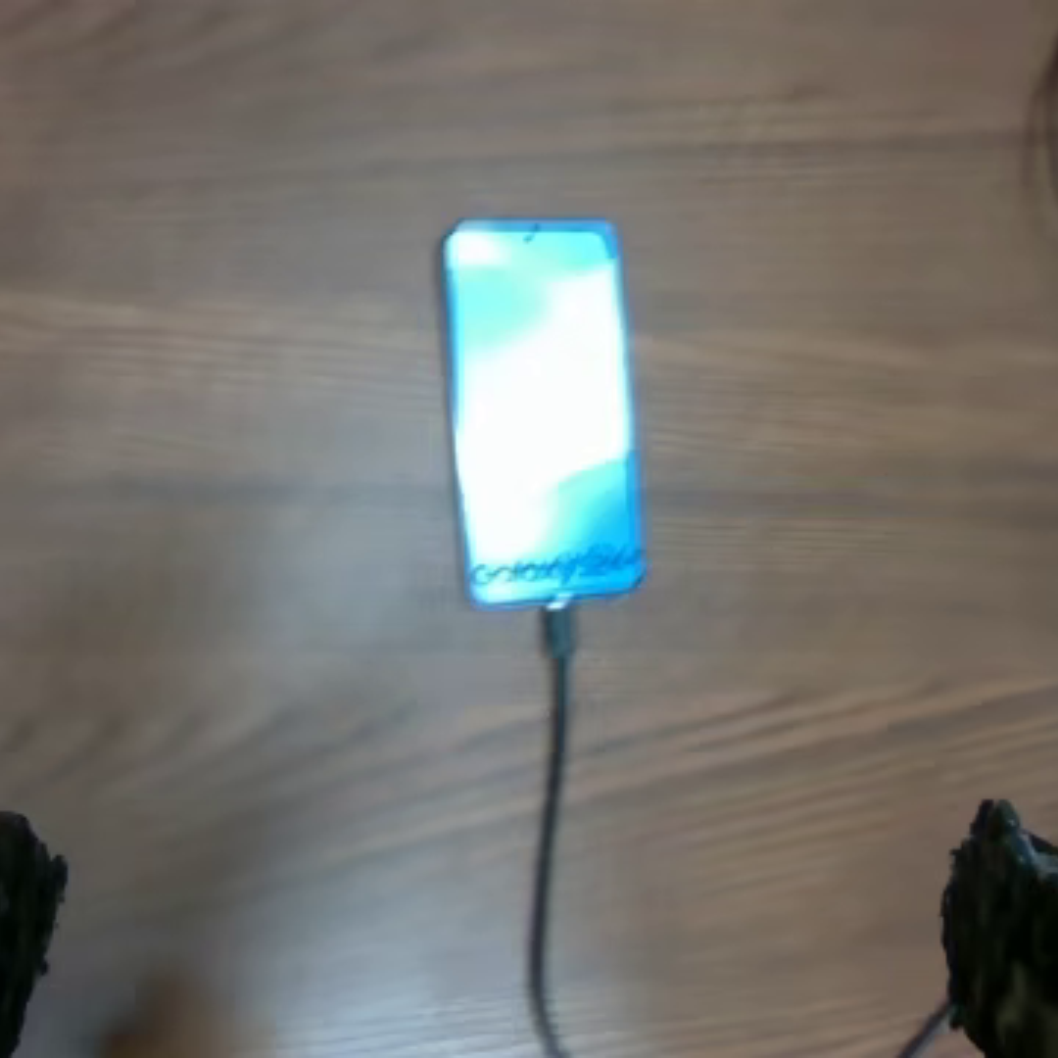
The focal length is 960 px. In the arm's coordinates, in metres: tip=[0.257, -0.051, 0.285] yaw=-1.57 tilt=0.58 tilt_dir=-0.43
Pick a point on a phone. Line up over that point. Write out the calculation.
Phone: at (548, 468)
Going straight down, the gripper lands at: (313, 660)
Offset right in the image ~ 0.093 m
Offset up in the image ~ 0.080 m
Image right, in the arm's axes = (cos(yaw), sin(yaw)) = (cos(-1.57), sin(-1.57)) = (0.001, -1.000)
Image up, in the arm's axes = (-sin(yaw), cos(yaw)) = (1.000, 0.001)
Move = offset right * image right + offset up * image up = 0.093 * (0.001, -1.000) + 0.080 * (1.000, 0.001) = (0.080, -0.093) m
Goal = tip + move = (0.257, -0.051) + (0.080, -0.093) = (0.337, -0.144) m
Distance to move = sqrt(0.080**2 + (-0.093)**2) = 0.123 m
Lined up already (within 0.02 m)? 0.123 >= 0.02, so no
